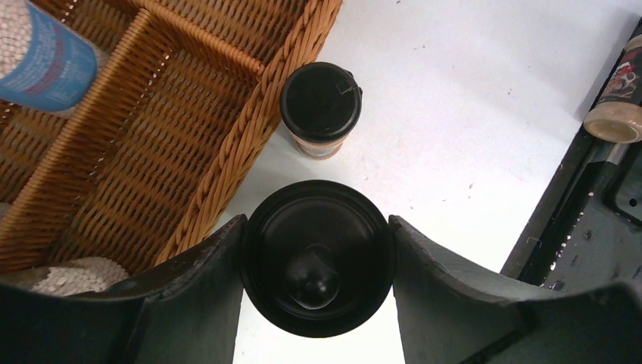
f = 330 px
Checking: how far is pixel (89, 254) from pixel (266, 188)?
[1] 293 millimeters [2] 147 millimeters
[2] 147 millimeters

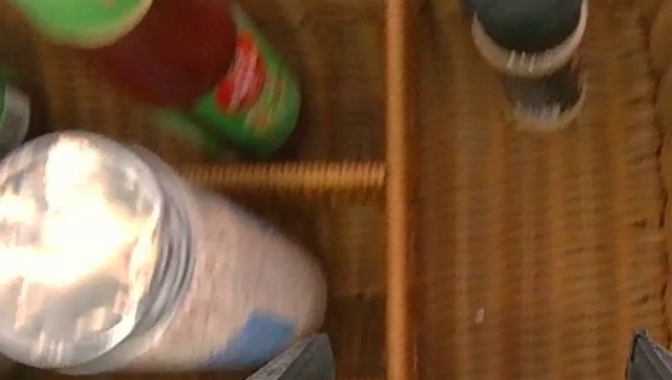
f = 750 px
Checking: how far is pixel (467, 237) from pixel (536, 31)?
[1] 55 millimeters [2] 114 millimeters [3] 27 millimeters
[2] 114 millimeters

